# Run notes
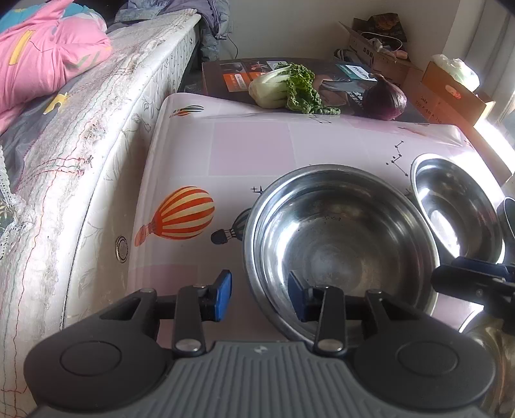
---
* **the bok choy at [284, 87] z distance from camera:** 15 inches.
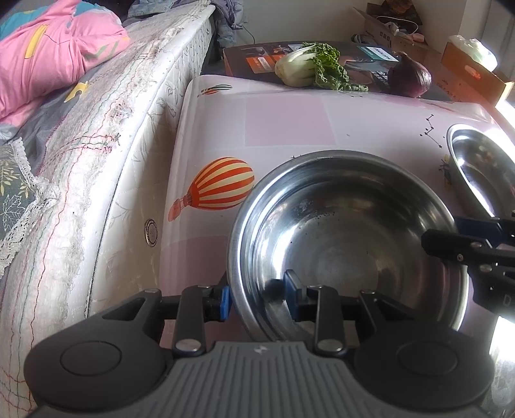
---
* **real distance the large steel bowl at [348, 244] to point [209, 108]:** 10 inches.
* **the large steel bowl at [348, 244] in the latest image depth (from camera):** 7 inches.
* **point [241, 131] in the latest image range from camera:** 10 inches.
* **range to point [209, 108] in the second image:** 12 inches.
